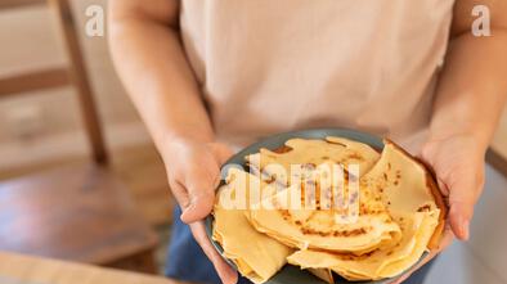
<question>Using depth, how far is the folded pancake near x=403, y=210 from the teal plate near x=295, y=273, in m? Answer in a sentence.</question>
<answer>The teal plate near x=295, y=273 lies at a distance from the folded pancake near x=403, y=210 of about 0.136 m.</answer>
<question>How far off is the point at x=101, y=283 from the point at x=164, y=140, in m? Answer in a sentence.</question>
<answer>Between the point at x=164, y=140 and the point at x=101, y=283, the distance is 0.204 m.</answer>
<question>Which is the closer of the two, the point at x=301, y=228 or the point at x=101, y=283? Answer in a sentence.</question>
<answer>Of the two, the point at x=301, y=228 and the point at x=101, y=283, the one nearest the camera is the point at x=301, y=228.</answer>
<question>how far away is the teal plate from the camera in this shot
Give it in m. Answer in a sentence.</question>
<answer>The distance from the camera to the teal plate is 0.840 m.</answer>
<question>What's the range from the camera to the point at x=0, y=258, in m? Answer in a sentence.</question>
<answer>The camera is separated from the point at x=0, y=258 by 1.052 m.</answer>
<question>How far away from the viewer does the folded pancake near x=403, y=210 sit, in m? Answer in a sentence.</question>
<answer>Along the camera's viewing axis, the folded pancake near x=403, y=210 is 0.880 m out.</answer>
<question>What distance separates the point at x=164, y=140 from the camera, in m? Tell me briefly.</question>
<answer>The point at x=164, y=140 is at a depth of 0.947 m.</answer>
